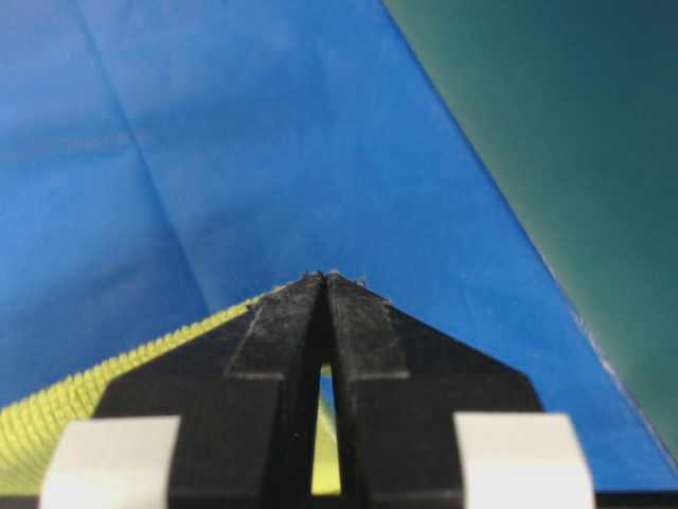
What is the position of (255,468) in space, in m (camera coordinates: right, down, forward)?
(-0.009, 0.023, 0.077)

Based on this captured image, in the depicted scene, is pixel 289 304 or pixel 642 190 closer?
pixel 289 304

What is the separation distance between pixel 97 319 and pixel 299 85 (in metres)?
0.189

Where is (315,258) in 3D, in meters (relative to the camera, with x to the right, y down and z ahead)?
(-0.011, -0.003, 0.376)

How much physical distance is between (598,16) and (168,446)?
47.7 centimetres

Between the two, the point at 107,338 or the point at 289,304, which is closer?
the point at 289,304

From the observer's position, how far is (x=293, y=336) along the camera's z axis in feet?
0.347

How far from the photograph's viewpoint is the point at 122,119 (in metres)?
0.418

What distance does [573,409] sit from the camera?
33.9 centimetres

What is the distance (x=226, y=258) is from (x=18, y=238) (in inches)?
4.54

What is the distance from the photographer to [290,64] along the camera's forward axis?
44.1cm

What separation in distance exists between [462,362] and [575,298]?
0.969 ft

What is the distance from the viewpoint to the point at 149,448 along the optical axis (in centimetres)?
7.7

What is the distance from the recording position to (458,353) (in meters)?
0.098

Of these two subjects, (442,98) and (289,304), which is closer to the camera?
(289,304)

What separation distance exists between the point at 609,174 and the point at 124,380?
0.380m

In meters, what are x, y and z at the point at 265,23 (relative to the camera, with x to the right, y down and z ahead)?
(-0.046, -0.160, 0.458)

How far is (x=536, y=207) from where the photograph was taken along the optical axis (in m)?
0.394

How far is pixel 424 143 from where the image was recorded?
414 mm

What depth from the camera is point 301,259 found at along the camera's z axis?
0.375 m

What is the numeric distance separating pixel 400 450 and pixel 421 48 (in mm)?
409
